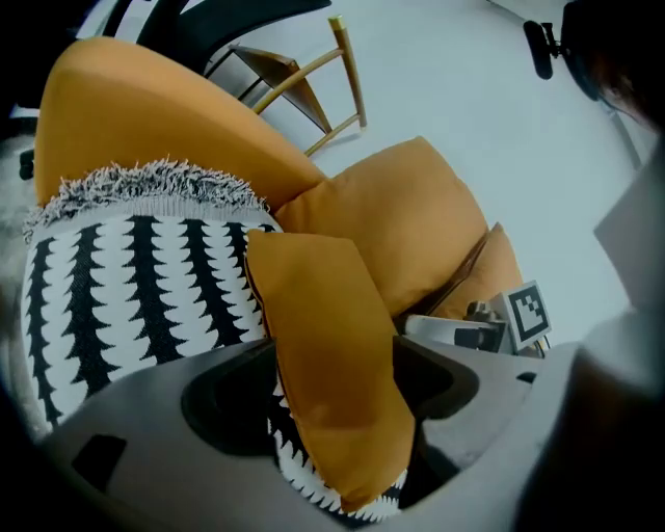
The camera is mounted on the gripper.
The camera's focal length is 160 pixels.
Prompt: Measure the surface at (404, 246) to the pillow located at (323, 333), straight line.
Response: 0.236 meters

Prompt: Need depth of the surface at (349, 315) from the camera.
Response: 0.170 meters

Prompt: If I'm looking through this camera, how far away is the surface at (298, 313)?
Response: 0.153 meters

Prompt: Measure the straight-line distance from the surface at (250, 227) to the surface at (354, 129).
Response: 0.504 meters

